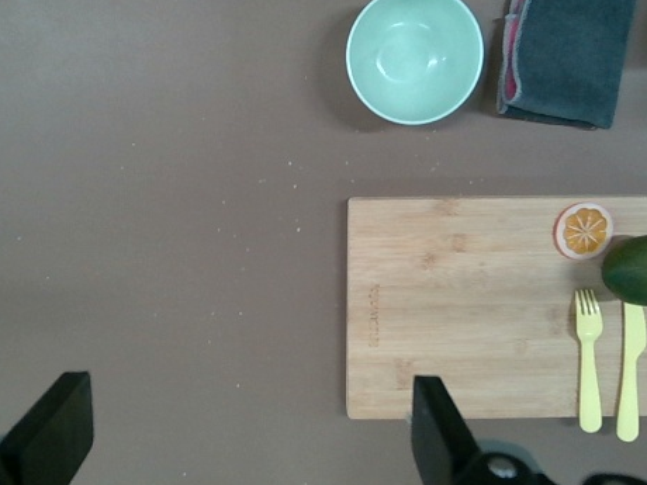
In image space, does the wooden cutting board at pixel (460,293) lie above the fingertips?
yes

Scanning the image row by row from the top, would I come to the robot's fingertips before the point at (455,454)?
yes

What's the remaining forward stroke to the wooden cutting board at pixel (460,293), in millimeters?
377

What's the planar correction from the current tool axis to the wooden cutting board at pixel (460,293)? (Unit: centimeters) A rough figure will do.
18 to the right, 9 down

